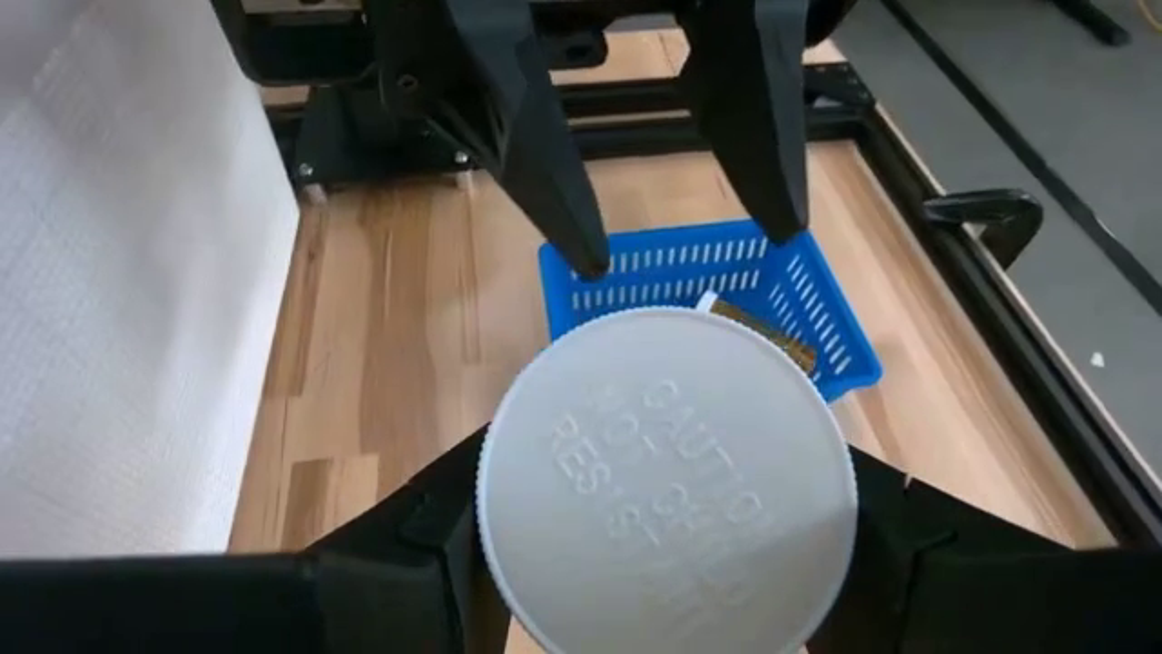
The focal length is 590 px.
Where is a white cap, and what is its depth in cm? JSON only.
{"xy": [667, 482], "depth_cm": 6.8}
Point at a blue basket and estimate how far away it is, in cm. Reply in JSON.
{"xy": [676, 262], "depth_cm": 34.8}
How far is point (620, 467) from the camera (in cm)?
6.8
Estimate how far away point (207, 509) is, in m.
0.257
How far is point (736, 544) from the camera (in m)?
0.066
